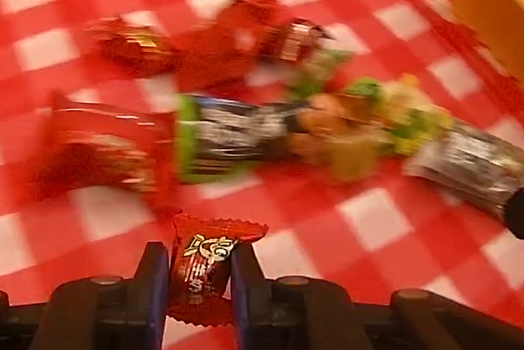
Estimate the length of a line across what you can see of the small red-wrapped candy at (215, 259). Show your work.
Real size ≈ 2.8 cm
Edge pixels: (207, 326), (221, 219)
Apparent size = √((221 − 207)² + (326 − 219)²) = 108 px
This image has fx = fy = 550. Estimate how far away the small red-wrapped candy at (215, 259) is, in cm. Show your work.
Depth = focal length × real size ÷ apparent size = 550 × 2.8 ÷ 108 = 14.3 cm
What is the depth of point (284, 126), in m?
0.258
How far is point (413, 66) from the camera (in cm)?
32.6
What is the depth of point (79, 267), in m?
0.225
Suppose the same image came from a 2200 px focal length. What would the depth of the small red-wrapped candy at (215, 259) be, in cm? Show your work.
Depth = focal length × real size ÷ apparent size = 2200 × 2.8 ÷ 108 = 57.0 cm
